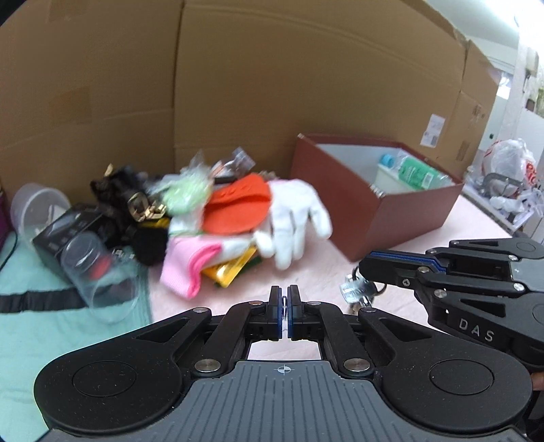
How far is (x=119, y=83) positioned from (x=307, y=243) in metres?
0.354

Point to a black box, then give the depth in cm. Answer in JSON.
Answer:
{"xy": [64, 231], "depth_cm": 22.0}

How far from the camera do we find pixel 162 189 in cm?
26.3

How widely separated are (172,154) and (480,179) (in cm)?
97.6

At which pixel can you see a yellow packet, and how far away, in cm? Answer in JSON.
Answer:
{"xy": [230, 270], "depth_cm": 24.7}

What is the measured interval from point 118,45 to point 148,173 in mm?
210

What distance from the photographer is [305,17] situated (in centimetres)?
28.4

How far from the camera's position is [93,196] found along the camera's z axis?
0.327 m

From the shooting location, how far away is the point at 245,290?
0.271m

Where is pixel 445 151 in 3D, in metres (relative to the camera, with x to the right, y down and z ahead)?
(0.494, -0.235, 0.620)

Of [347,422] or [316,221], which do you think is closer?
[347,422]

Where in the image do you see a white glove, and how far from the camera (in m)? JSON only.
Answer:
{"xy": [291, 217], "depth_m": 0.294}

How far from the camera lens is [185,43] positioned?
0.258 metres

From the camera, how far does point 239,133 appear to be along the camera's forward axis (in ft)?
1.243

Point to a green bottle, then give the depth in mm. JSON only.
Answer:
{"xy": [414, 173], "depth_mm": 421}

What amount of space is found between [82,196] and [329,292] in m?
0.403

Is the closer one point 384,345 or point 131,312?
point 384,345

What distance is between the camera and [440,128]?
0.546m

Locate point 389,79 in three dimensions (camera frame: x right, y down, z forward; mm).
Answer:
(213, -296, 403)

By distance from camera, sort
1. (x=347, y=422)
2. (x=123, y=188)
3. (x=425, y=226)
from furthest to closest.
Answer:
(x=425, y=226) → (x=123, y=188) → (x=347, y=422)

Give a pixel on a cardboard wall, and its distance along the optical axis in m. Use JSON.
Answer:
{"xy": [238, 85], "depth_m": 0.328}

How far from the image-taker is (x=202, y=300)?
25.1 cm

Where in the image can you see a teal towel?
(40, 306)
